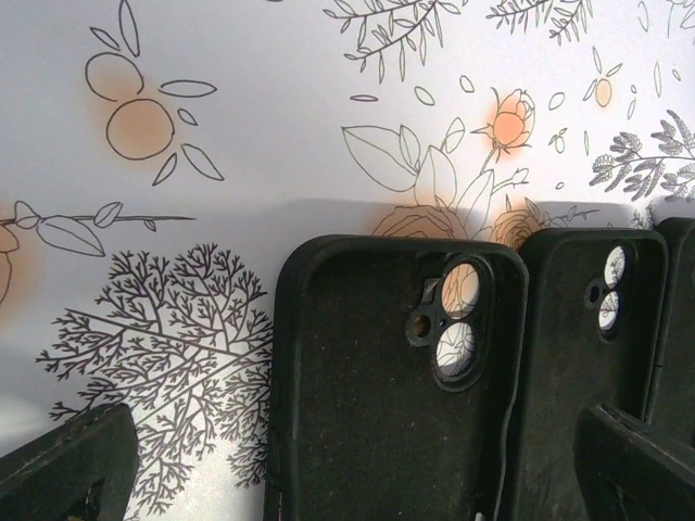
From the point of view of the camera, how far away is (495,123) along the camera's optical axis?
0.138m

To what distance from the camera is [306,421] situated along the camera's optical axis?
115 mm

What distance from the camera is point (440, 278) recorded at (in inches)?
5.20

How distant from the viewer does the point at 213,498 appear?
0.112m

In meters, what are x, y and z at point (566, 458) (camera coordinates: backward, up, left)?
(-0.179, -0.076, -0.084)

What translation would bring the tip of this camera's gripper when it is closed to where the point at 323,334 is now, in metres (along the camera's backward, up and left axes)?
(-0.019, 0.016, 0.008)

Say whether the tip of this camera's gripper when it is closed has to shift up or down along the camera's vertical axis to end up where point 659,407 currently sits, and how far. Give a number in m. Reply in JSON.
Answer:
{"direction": "down", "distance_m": 0.032}

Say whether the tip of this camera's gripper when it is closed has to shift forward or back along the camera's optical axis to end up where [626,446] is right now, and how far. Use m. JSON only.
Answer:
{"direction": "back", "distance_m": 0.019}

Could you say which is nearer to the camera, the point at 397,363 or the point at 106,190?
the point at 106,190

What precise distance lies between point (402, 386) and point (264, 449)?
4.0cm

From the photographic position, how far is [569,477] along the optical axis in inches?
7.19

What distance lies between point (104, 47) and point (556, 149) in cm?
13.3

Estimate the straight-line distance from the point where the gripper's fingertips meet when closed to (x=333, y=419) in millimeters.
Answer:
25

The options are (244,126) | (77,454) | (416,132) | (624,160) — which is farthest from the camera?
(624,160)

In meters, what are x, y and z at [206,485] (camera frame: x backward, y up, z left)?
(-0.110, -0.053, 0.033)

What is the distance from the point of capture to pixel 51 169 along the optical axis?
8.4 cm

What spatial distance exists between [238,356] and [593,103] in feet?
0.468

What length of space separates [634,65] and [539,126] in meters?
0.056

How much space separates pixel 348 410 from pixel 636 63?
0.523 feet

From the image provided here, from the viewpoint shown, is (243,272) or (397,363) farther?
(397,363)

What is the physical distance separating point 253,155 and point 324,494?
3.41 inches

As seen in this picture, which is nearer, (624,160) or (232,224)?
(232,224)

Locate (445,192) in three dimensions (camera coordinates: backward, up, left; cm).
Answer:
(-13.3, 1.9, -2.8)

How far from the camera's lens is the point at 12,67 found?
0.079 meters

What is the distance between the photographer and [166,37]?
9.0cm

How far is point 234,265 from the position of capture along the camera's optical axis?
105mm

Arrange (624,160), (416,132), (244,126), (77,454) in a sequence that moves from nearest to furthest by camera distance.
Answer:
(77,454) → (244,126) → (416,132) → (624,160)
